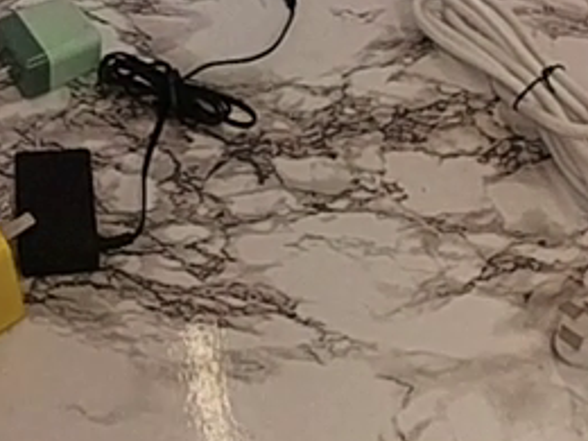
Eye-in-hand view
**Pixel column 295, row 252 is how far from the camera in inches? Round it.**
14 inches

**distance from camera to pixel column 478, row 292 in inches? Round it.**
14 inches

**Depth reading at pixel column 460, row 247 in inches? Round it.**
15 inches

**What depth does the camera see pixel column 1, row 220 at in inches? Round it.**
12 inches

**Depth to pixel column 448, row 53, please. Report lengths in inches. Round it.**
18 inches

